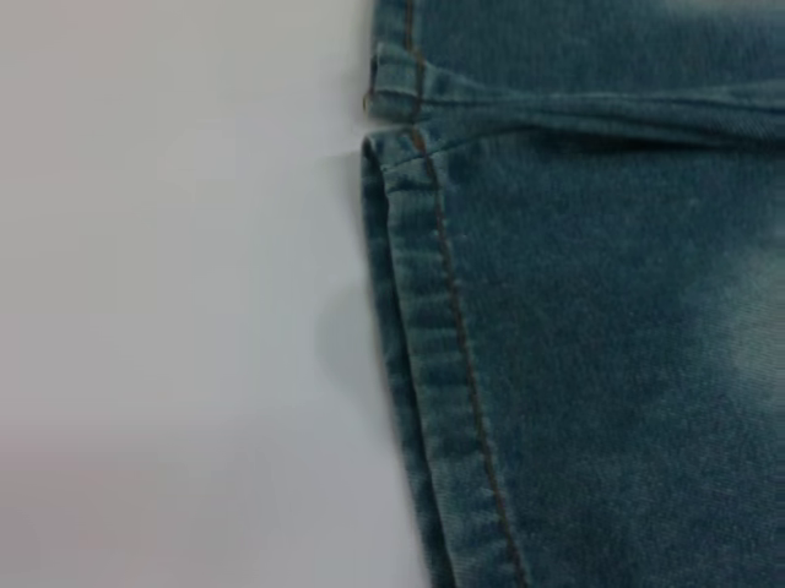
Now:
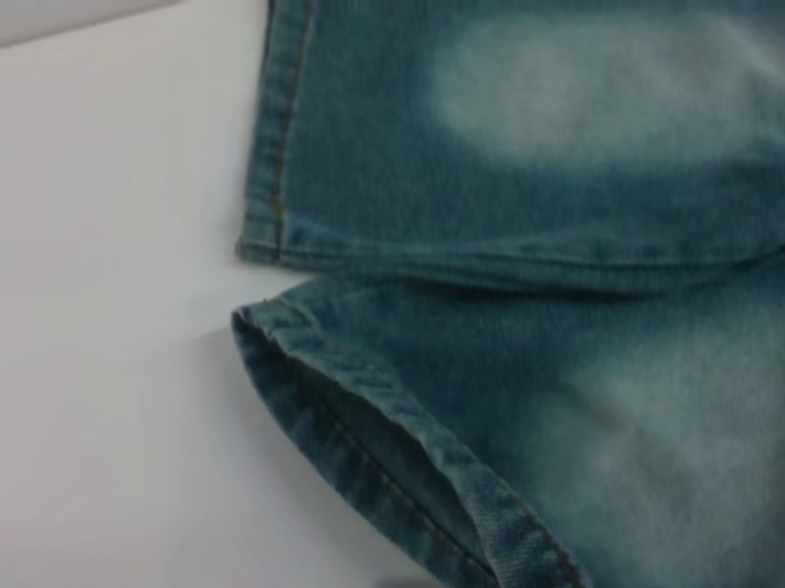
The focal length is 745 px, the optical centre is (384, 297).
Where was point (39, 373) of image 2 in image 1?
[132, 199]
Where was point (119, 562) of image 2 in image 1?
[231, 408]
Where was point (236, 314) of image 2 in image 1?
[367, 140]
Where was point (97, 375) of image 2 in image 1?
[198, 205]
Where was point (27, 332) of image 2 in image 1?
[117, 154]
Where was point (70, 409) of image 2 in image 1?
[169, 240]
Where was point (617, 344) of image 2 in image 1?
out of view
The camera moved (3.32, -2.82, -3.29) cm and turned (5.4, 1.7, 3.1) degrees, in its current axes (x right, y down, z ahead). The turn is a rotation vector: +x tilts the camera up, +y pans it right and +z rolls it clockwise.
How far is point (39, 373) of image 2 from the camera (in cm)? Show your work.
Same point in image 1: (132, 199)
Lens distortion: small
With the camera's turn undone = (132, 199) rotated by (-5.4, -1.7, -3.1) degrees = (106, 283)
Parallax in y = 283 - 373 = -90 px
Pixels from centre = 283 - 297 = -14 px
Depth = (focal length * move down - pixels from centre * move ahead) / parallax = (745 * (-2.82) - (-14) * (-3.29)) / (-90) = (-2100.9 - 46.06) / (-90) = -2146.96 / (-90) = 23.9 cm
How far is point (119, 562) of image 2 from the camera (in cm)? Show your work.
Same point in image 1: (231, 408)
Lens distortion: small
With the camera's turn undone = (231, 408) rotated by (-5.4, -1.7, -3.1) degrees = (213, 491)
Parallax in x = 213 - 119 = 94 px
Pixels from centre = 213 - 384 = -171 px
Depth = (focal length * move right - pixels from centre * move ahead) / parallax = (745 * 3.32 - (-171) * (-3.29)) / 94 = (2473.4 - 562.59) / 94 = 1910.81 / 94 = 20.3 cm
